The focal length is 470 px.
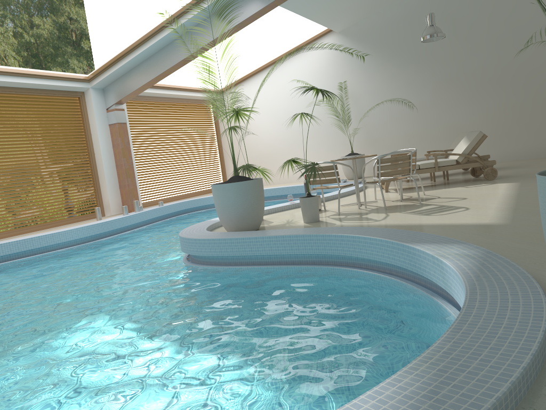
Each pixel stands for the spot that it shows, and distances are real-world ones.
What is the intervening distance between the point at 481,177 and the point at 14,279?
788cm

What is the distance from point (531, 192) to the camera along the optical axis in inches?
237

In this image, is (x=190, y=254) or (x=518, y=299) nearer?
(x=518, y=299)

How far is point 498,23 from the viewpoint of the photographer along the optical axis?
11.6m

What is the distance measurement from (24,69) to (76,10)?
14.1m

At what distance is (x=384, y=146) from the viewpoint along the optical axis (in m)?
13.4

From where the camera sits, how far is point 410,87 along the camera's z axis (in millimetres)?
12767

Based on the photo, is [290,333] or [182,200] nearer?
[290,333]

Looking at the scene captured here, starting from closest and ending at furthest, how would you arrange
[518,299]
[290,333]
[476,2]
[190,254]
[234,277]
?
[518,299] < [290,333] < [234,277] < [190,254] < [476,2]

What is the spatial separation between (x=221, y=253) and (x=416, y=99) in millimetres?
9327

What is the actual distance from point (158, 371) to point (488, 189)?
5822mm

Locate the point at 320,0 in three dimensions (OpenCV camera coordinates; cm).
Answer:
(110, -470, 1086)

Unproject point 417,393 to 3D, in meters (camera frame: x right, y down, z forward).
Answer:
(0.46, 0.60, 1.51)

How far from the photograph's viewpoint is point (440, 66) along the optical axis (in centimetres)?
1233

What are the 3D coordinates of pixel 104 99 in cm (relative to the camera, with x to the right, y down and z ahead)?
(-407, -255, 1145)

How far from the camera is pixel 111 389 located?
103 inches

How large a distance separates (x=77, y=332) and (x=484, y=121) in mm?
11281

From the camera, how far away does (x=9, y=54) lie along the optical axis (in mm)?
18748

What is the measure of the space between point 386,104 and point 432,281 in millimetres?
10560

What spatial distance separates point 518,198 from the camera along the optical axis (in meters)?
5.73

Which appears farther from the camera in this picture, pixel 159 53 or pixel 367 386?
pixel 159 53

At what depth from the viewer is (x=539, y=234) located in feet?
12.4

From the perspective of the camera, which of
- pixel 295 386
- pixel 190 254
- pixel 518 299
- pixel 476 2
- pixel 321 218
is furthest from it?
pixel 476 2
